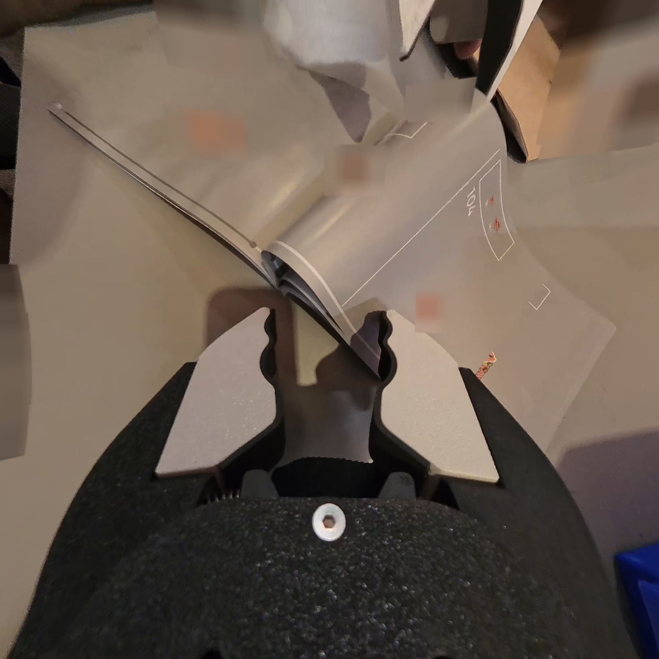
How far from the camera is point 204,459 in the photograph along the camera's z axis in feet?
0.21

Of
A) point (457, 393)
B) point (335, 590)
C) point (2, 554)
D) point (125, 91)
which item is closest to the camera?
point (335, 590)

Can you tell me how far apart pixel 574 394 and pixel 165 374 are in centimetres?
24.2

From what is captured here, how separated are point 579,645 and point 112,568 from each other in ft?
0.23

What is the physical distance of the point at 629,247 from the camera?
0.20 m

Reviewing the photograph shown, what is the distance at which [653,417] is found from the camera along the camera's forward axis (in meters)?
0.17

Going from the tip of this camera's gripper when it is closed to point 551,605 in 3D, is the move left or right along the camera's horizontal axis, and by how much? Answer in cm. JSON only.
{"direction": "right", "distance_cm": 3.4}

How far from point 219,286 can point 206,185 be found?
2.58 inches

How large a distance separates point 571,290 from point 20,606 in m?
0.34

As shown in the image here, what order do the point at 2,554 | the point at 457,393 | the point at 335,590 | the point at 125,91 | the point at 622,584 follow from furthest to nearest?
the point at 125,91 → the point at 622,584 → the point at 2,554 → the point at 457,393 → the point at 335,590

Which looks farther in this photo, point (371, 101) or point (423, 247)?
point (371, 101)

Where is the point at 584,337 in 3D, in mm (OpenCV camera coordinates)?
(166, 5, 180)

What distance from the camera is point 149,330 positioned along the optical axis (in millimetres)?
152

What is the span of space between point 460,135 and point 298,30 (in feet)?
0.54

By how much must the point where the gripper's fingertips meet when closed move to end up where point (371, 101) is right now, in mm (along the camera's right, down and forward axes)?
(30, -154, 52)

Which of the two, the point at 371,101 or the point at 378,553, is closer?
the point at 378,553

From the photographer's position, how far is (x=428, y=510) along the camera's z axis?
0.05 m

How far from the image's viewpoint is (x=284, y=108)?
0.19 meters

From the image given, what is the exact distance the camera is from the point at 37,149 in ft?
0.54

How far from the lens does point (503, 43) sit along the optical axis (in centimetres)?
12.5

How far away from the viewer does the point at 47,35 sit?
7.06 inches

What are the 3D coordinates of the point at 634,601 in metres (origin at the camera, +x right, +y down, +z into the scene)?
(0.162, 0.145, 0.147)

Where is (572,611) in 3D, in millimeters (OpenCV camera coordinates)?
(38, 45, 44)

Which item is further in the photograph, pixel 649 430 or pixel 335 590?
pixel 649 430

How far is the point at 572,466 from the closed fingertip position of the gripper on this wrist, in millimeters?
170

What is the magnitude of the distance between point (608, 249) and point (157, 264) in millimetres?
299

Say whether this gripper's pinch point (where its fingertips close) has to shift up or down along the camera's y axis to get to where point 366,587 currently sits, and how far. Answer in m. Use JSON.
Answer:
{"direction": "down", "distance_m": 0.048}
